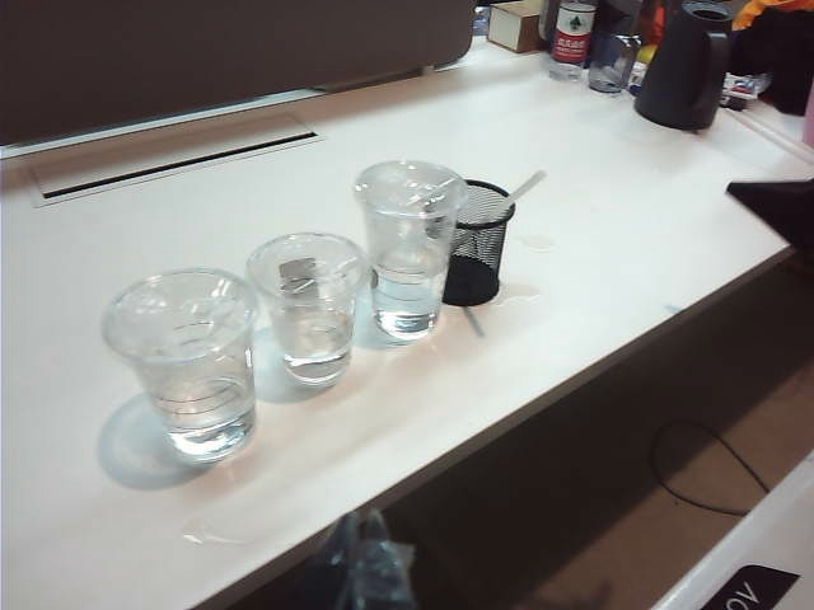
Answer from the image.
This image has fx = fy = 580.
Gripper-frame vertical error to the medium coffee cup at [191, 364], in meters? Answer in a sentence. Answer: Go 0.124 meters down.
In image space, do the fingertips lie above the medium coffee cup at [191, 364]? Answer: No.
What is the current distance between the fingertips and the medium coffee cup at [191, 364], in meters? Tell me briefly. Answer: 0.292 meters.
